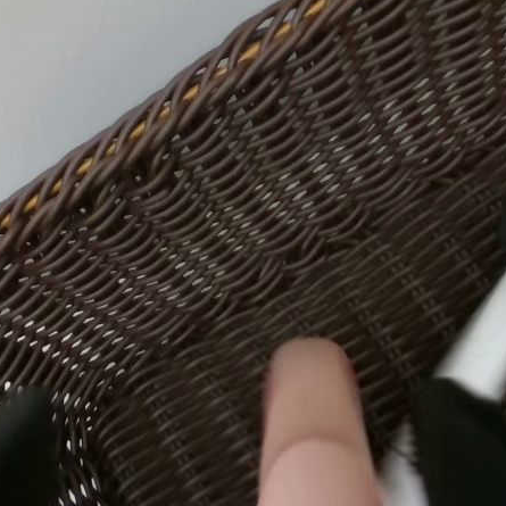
### From the tips of the fingers, how far forward along the approach axis is the dark basket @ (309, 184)?
A. 134 mm
B. 238 mm
A

### If the jaws kept going straight ahead, would they pass within 50 mm of the dark basket?
A. No
B. Yes
B

